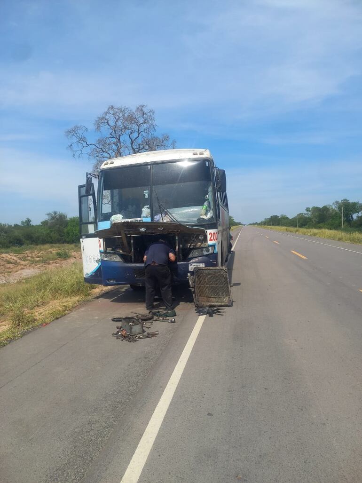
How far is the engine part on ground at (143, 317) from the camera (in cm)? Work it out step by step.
Opposite edges: (135, 317), (153, 316)
True size ≈ 34.2 cm
Size in the image = √((153 - 135)² + (317 - 316)²) = 18 px
Focal length ≈ 380 px
Depth = focal length × true size / size in the image = 380 × 34.2 / 18 = 722.0 cm
